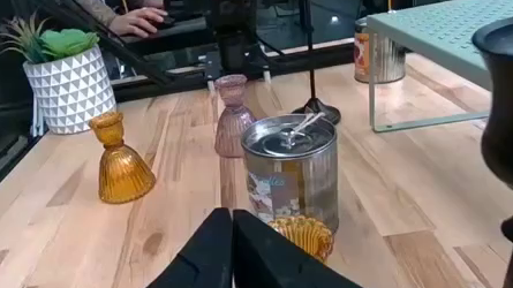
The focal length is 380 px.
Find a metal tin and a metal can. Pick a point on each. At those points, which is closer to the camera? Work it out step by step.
Metal tin: pixel (390, 55), depth: about 58.8 cm
Metal can: pixel (289, 161), depth: about 27.5 cm
Depths: 27.5 < 58.8
Closer: metal can
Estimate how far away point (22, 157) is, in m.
0.614
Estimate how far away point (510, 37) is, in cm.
7.1
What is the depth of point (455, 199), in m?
0.335
